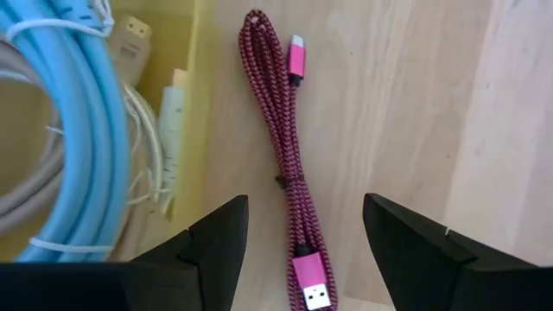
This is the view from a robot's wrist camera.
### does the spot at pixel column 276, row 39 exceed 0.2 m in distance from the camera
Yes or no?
No

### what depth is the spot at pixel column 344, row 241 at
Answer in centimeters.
Roughly 16.1 cm from the viewpoint.

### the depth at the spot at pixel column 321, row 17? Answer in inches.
Depth: 6.4 in.

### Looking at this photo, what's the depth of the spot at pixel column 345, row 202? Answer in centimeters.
Depth: 16.1 cm.

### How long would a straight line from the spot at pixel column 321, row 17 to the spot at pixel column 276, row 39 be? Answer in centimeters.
The distance is about 3.5 cm.

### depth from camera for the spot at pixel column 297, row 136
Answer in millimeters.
Roughly 161 mm from the viewpoint.

